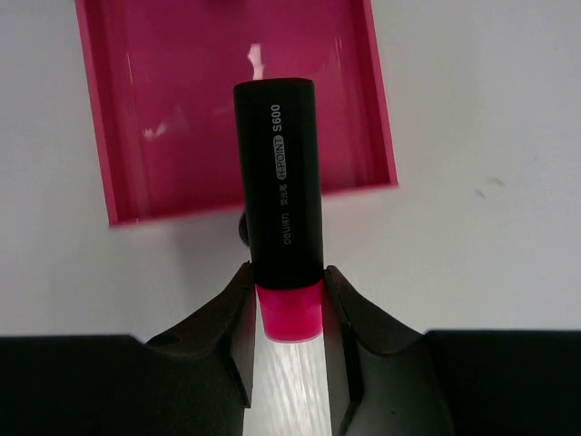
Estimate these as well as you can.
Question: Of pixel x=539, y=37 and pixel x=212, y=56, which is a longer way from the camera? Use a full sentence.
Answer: Looking at pixel x=539, y=37 and pixel x=212, y=56, the one further back is pixel x=539, y=37.

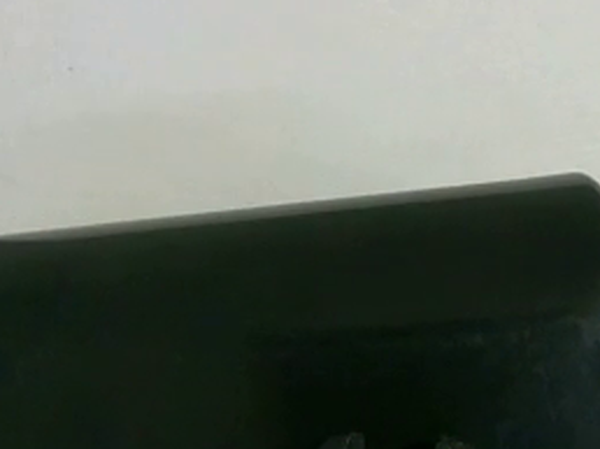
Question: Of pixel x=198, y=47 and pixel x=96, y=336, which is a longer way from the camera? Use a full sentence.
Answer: Looking at pixel x=198, y=47 and pixel x=96, y=336, the one further back is pixel x=198, y=47.

